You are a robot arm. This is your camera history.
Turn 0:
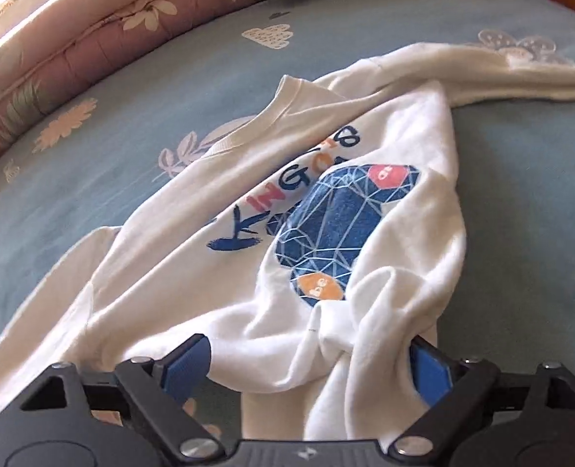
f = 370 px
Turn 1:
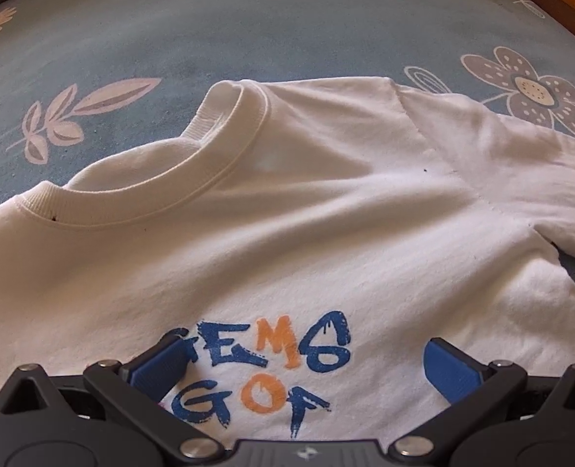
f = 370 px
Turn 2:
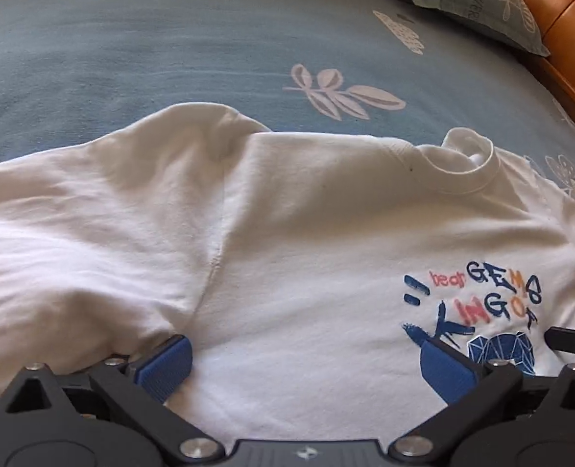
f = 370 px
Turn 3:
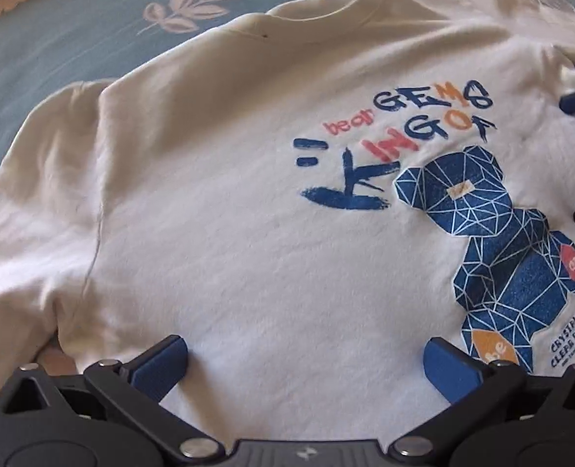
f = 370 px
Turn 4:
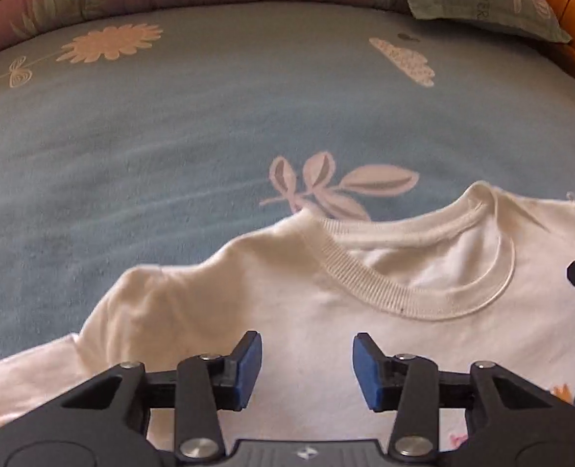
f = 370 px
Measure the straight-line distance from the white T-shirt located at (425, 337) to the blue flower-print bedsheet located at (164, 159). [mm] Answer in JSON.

{"value_mm": 220}

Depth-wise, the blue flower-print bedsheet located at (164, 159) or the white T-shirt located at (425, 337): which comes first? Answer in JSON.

{"value": "white T-shirt"}

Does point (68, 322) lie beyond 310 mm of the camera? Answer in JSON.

{"value": false}

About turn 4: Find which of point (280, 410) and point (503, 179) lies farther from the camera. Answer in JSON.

{"value": "point (503, 179)"}

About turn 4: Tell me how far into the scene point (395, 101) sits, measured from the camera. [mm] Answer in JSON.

{"value_mm": 350}

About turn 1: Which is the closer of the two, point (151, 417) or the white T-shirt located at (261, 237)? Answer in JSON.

{"value": "point (151, 417)"}

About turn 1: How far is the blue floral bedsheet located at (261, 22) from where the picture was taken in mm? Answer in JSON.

{"value_mm": 289}

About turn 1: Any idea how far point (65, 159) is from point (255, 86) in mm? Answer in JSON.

{"value_mm": 129}

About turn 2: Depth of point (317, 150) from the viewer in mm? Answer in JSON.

{"value_mm": 212}

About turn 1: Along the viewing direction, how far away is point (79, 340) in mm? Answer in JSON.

{"value_mm": 145}

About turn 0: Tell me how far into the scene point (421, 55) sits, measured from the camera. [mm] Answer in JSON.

{"value_mm": 308}

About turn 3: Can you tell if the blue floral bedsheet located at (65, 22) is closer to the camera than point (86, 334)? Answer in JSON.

{"value": false}

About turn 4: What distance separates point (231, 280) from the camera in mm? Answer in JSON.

{"value_mm": 199}

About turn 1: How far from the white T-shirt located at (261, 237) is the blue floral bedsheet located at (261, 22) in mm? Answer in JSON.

{"value_mm": 225}

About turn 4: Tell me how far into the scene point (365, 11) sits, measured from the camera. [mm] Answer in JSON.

{"value_mm": 565}

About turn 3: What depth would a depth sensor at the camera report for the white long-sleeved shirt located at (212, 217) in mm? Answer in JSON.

{"value_mm": 173}

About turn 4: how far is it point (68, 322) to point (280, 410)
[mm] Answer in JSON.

{"value_mm": 128}

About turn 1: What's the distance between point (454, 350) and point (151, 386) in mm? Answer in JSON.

{"value_mm": 107}

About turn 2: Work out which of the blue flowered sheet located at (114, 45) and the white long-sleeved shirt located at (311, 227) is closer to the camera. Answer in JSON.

{"value": "white long-sleeved shirt"}

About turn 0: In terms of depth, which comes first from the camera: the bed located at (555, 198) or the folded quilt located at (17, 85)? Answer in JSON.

{"value": "bed"}

